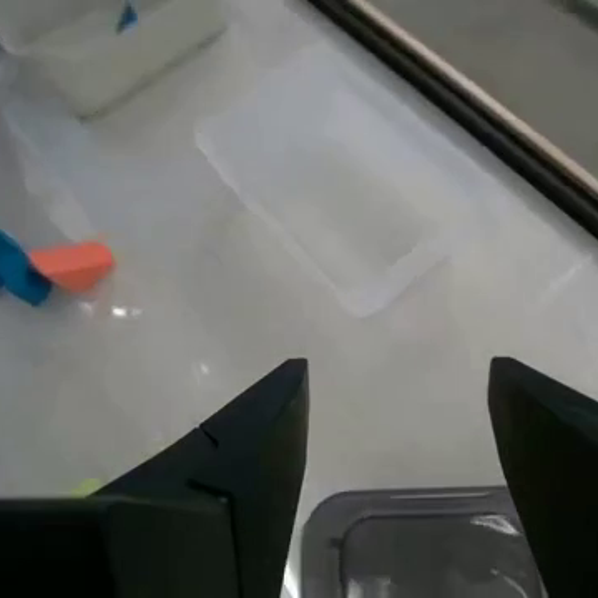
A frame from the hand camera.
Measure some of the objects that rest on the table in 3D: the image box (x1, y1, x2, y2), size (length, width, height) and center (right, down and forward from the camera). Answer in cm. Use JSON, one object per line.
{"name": "orange block", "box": [28, 241, 115, 292], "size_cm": [4.2, 2.9, 4.2], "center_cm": [-16.8, -2.9, 43.1]}

